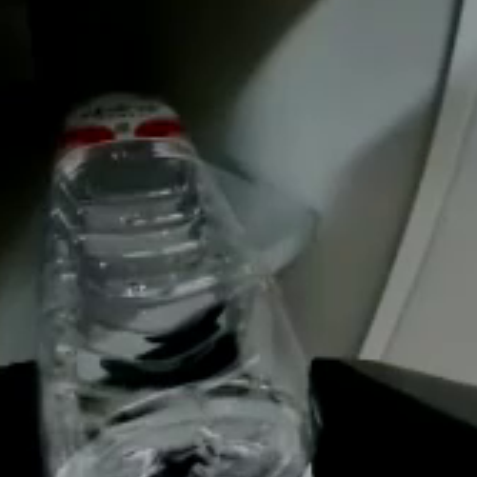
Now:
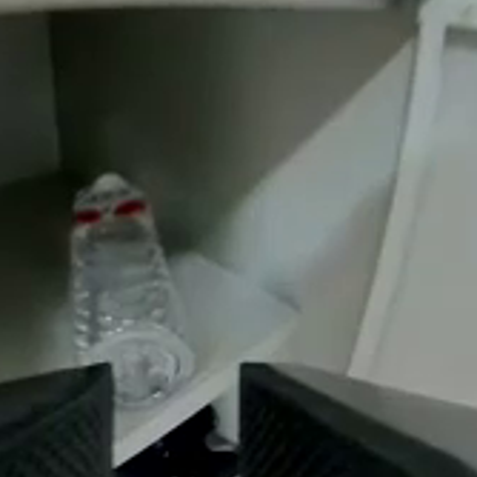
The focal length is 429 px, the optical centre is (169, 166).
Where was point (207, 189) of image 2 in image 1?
[206, 71]
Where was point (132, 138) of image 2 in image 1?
[118, 24]
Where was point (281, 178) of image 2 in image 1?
[301, 39]
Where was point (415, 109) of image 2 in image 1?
out of view
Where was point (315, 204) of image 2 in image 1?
[347, 67]
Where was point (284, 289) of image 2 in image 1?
[302, 189]
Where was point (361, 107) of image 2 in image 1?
out of view
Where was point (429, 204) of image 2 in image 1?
out of view
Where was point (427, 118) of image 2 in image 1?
out of view
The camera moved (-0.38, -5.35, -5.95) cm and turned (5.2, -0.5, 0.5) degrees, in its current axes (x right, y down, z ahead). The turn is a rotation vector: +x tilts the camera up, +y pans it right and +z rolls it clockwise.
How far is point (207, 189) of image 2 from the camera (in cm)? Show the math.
In image 1: (206, 71)
Lens distortion: small
Corrected for the turn = (206, 71) rotated by (-5.2, 0.5, -0.5) degrees = (209, 111)
Disparity in y = 111 - 189 = -78 px
Pixels from centre = 111 - 166 = -55 px
Depth = (focal length * move down - pixels from centre * move ahead) / disparity = (429 * (-5.35) - (-55) * (-5.95)) / (-78) = (-2295.15 - 327.25) / (-78) = -2622.4 / (-78) = 33.6 cm
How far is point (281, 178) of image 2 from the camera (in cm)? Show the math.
In image 1: (301, 39)
Lens distortion: too large to triangulate
Depth ~ 27.3 cm
